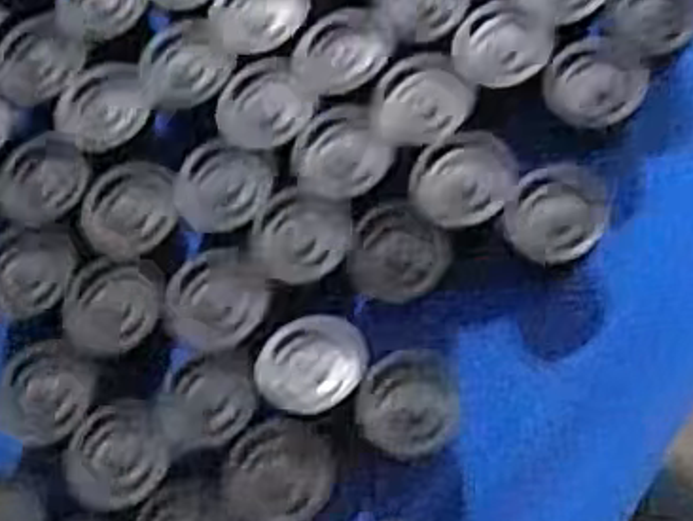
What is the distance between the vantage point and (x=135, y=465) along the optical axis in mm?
376

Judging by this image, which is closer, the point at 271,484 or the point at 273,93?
the point at 271,484

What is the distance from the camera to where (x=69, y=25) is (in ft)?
1.44

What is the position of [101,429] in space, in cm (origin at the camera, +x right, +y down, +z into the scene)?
(-8.5, 5.9, 38.1)

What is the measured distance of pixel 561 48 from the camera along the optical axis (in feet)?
1.38

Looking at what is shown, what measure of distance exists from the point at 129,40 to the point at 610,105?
187 millimetres

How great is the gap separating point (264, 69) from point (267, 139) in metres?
0.03

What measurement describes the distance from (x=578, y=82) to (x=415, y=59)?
6.2 cm

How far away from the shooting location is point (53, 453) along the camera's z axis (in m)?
0.38

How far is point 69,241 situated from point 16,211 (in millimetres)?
25

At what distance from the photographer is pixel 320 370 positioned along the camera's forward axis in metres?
0.38

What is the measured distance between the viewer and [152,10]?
0.44 m

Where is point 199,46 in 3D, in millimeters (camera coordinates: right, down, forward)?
(-57, -84, 430)

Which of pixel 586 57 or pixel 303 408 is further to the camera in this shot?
pixel 586 57

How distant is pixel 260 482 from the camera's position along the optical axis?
0.37 m

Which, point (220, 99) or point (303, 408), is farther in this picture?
point (220, 99)

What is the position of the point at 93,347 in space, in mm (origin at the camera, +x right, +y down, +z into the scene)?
(-90, 31, 392)

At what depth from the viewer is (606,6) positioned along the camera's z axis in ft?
1.39

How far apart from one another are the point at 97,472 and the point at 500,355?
0.15 meters

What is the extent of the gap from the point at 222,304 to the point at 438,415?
0.284 feet

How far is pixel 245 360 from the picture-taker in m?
0.39
